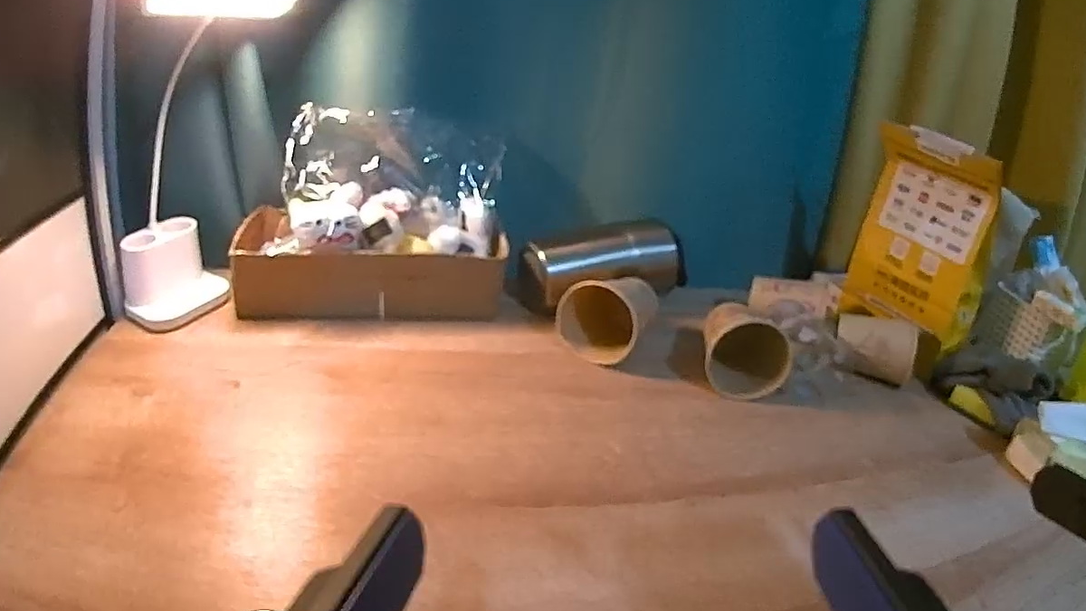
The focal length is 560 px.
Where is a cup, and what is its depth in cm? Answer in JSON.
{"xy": [604, 320], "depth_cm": 48.8}
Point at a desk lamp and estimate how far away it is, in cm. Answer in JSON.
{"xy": [171, 288], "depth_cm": 39.0}
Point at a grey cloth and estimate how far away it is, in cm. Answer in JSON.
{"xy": [1011, 386], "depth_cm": 45.4}
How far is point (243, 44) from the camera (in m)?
0.347
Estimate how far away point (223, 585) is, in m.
0.213
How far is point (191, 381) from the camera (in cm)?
33.3
